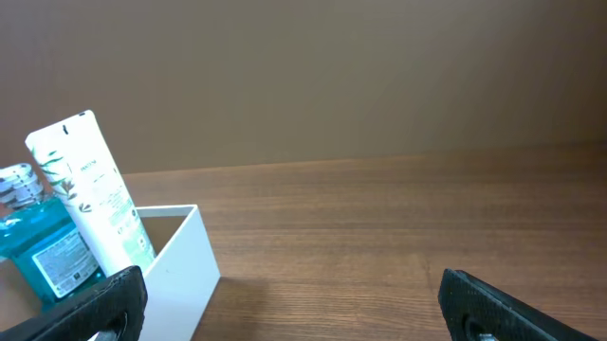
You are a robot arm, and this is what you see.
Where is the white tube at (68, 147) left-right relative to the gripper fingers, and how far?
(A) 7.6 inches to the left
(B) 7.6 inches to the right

A

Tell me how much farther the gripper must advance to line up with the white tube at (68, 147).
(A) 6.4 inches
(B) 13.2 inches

A

